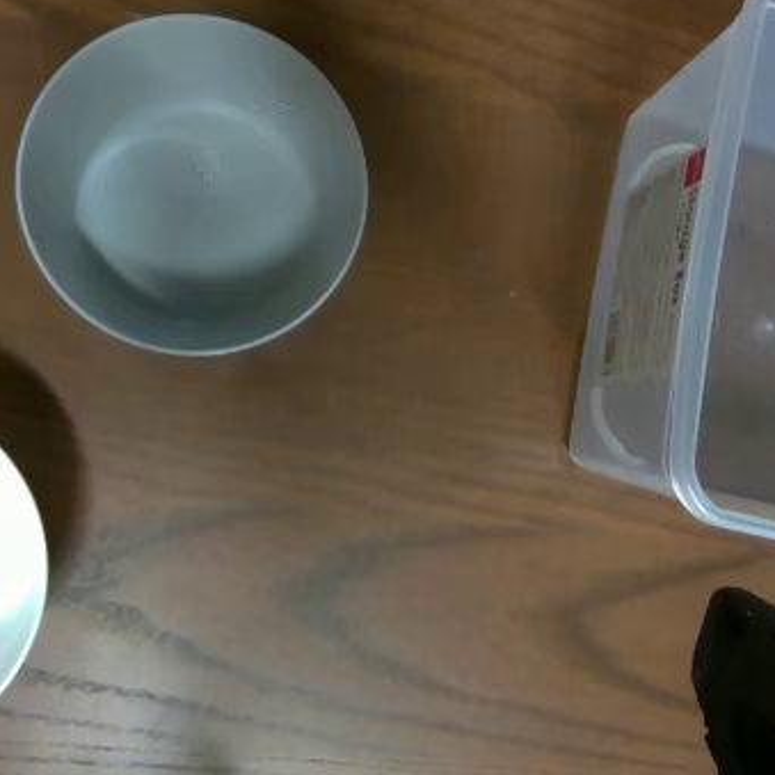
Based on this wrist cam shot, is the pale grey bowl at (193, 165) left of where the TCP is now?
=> Yes
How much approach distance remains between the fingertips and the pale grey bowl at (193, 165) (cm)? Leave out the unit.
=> 23
